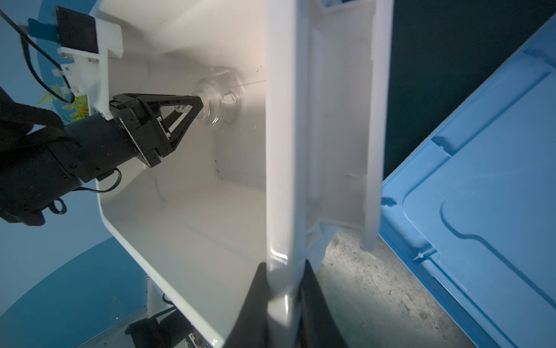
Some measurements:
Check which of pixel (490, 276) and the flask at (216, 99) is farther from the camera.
The flask at (216, 99).
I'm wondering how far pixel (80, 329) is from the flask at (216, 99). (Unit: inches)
About 32.0 inches.
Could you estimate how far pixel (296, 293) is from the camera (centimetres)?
About 7.2 centimetres.
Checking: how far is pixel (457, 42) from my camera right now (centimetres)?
About 16.1 centimetres.
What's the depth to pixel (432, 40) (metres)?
About 0.171 metres.
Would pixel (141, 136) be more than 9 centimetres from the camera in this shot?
Yes.
